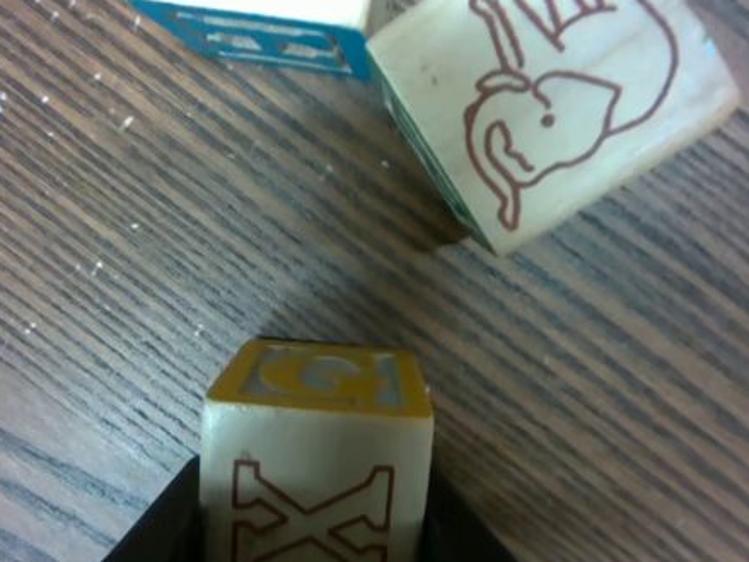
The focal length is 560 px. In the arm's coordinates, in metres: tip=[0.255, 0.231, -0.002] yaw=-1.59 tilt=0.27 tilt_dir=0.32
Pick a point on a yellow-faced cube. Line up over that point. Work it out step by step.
Yellow-faced cube: at (316, 444)
Where the gripper would land: (326, 489)
Offset right in the image ~ 0.001 m
Offset up in the image ~ 0.017 m
Image right, in the arm's axes = (cos(yaw), sin(yaw)) = (cos(-1.59), sin(-1.59)) = (-0.019, -1.000)
Image up, in the arm's axes = (-sin(yaw), cos(yaw)) = (1.000, -0.019)
Move = offset right * image right + offset up * image up = 0.001 * (-0.019, -1.000) + 0.017 * (1.000, -0.019) = (0.017, -0.001) m
Goal = tip + move = (0.255, 0.231) + (0.017, -0.001) = (0.272, 0.230) m
Distance to move = sqrt(0.017**2 + (-0.001)**2) = 0.017 m
Already lined up (within 0.02 m)? 0.017 < 0.02, so yes
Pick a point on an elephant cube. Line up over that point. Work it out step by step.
Elephant cube: at (558, 81)
Where the gripper would land: (326, 489)
Offset right in the image ~ 0.028 m
Offset up in the image ~ 0.062 m
Image right, in the arm's axes = (cos(yaw), sin(yaw)) = (cos(-1.59), sin(-1.59)) = (-0.019, -1.000)
Image up, in the arm's axes = (-sin(yaw), cos(yaw)) = (1.000, -0.019)
Move = offset right * image right + offset up * image up = 0.028 * (-0.019, -1.000) + 0.062 * (1.000, -0.019) = (0.061, -0.029) m
Goal = tip + move = (0.255, 0.231) + (0.061, -0.029) = (0.316, 0.202) m
Distance to move = sqrt(0.061**2 + (-0.029)**2) = 0.068 m
Already lined up (within 0.02 m)? 0.068 >= 0.02, so no
